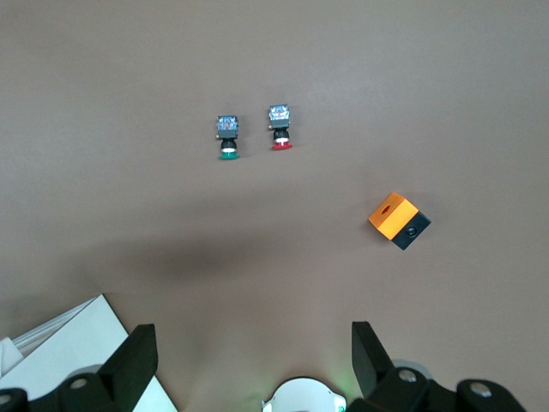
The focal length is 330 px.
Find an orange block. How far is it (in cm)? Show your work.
Pixel: (395, 212)
Edges: (379, 229), (407, 200)
Size in the image = √((407 − 379)² + (229 − 200)²) = 40 px
Actual size ≈ 7.0 cm
Distance from the camera = focal length × actual size ÷ size in the image = 330 × 7.0 ÷ 40 = 57.8 cm
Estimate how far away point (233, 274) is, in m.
0.701
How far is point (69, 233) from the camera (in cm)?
69.9
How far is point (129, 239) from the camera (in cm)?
69.5
